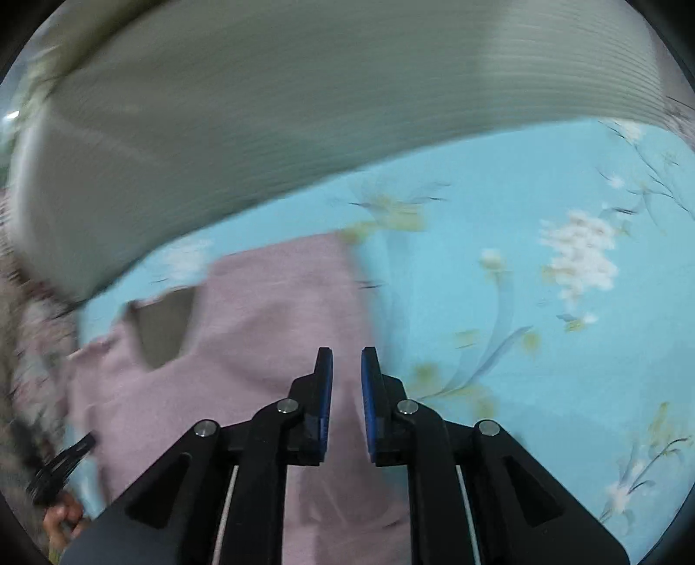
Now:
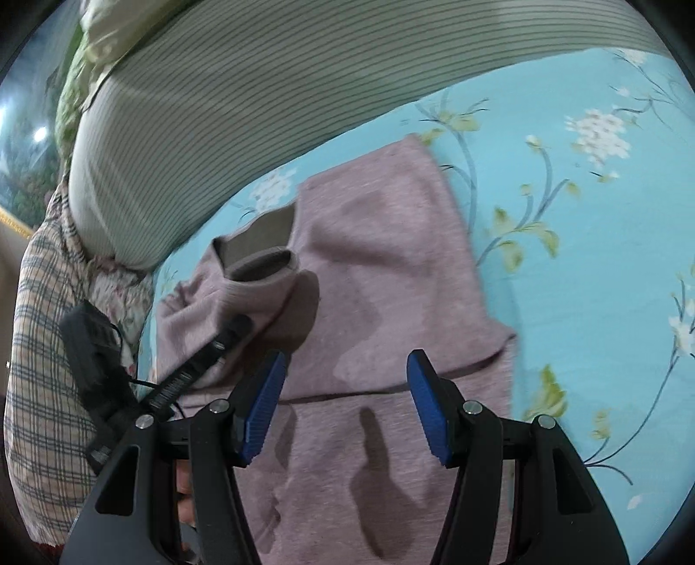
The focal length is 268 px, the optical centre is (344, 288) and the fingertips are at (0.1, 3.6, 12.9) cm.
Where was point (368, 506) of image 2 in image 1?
out of view
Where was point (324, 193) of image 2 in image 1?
[231, 284]
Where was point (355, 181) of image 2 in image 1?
[264, 276]
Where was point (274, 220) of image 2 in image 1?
[184, 300]
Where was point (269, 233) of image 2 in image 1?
[178, 315]
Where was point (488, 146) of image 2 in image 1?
[432, 259]
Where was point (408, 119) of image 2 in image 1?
[337, 199]
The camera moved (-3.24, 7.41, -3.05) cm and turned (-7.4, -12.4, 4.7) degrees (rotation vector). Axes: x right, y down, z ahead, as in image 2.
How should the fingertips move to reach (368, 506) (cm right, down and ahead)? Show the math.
Match in image 1: out of view, so can't triangulate
Depth by eye ≈ 15.0 cm
Right of the camera ≈ 1.8 cm
Down from the camera ≈ 16.3 cm
From the fingertips = (right, down, depth) - fingertips = (1.8, 16.3, 15.0) - (0.1, 3.6, 12.9) = (1.7, 12.7, 2.1) cm
Between the fingers? no
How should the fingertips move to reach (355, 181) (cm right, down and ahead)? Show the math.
Match in image 1: (264, 276)
Lens distortion: too large to triangulate
Depth by eye ≈ 25.7 cm
Right of the camera ≈ 1.1 cm
Down from the camera ≈ -10.9 cm
From the fingertips = (right, down, depth) - fingertips = (1.1, -10.9, 25.7) - (0.1, 3.6, 12.9) = (1.0, -14.5, 12.8) cm
Between the fingers? no
